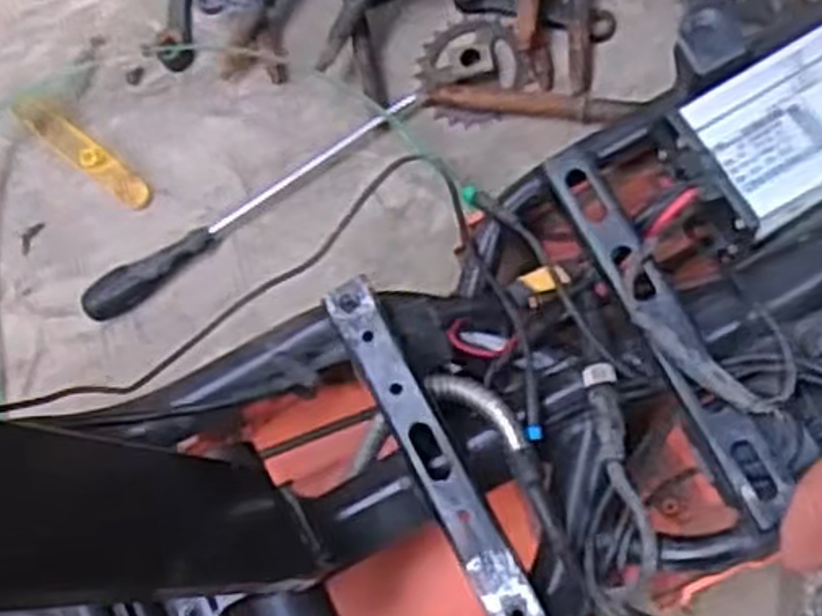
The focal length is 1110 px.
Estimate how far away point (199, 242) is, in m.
0.861
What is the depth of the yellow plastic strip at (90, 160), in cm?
91.7
